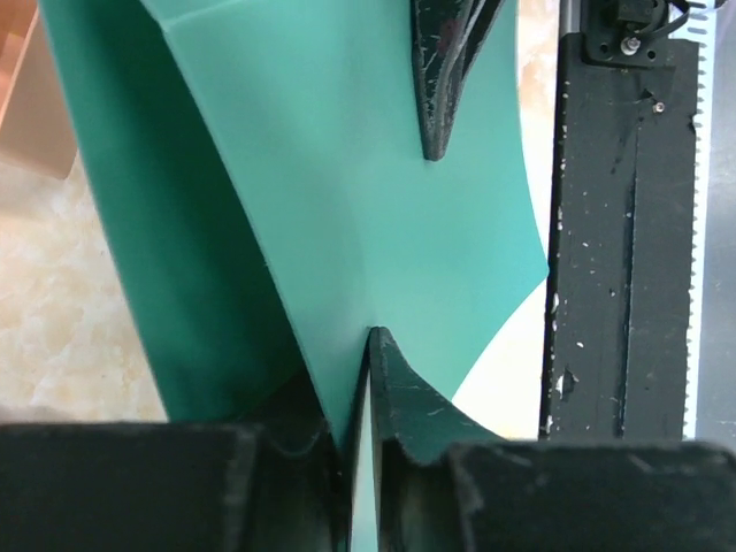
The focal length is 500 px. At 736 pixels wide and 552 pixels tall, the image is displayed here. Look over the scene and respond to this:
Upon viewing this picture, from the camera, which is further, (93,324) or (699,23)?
(699,23)

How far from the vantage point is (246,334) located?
0.388 ft

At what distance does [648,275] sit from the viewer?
0.394 m

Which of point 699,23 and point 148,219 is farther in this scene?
point 699,23

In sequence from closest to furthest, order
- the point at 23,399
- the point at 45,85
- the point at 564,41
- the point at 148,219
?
the point at 148,219 < the point at 45,85 < the point at 23,399 < the point at 564,41

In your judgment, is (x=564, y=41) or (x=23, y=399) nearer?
(x=23, y=399)

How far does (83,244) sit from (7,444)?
337 millimetres

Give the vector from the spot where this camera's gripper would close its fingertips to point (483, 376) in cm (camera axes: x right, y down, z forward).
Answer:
(8.9, 5.6, 22.5)

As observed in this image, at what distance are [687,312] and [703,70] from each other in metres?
0.197

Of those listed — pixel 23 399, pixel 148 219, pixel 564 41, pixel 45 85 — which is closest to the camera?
pixel 148 219

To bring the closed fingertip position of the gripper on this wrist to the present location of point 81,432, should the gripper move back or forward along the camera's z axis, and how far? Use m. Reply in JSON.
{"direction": "back", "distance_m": 0.115}

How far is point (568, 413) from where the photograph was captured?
1.267 feet

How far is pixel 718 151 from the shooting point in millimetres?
406

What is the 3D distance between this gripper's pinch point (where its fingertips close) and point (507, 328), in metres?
0.252

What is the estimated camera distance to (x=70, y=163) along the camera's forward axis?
323 millimetres

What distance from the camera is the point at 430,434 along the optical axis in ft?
0.241

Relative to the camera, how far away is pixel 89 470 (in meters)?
0.032

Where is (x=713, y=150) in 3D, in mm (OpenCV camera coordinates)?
(281, -102, 405)

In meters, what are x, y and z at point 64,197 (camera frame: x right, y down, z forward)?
(-0.201, -0.052, 0.324)

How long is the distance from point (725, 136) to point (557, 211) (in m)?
0.161

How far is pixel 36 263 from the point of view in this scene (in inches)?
12.61

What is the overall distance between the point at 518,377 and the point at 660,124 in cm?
23.1

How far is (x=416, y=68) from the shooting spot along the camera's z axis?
152 mm

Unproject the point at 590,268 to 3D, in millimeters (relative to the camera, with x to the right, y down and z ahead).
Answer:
(173, -6, 389)

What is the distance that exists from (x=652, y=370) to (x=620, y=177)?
0.506 ft

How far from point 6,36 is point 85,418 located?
0.836 feet

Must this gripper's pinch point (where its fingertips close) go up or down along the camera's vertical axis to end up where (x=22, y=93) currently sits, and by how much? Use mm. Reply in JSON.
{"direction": "up", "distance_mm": 112}
